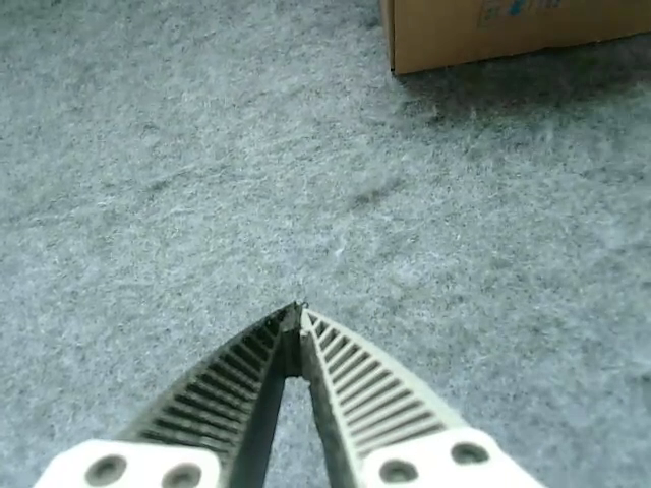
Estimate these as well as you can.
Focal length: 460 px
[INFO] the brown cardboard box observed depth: 18.1 cm
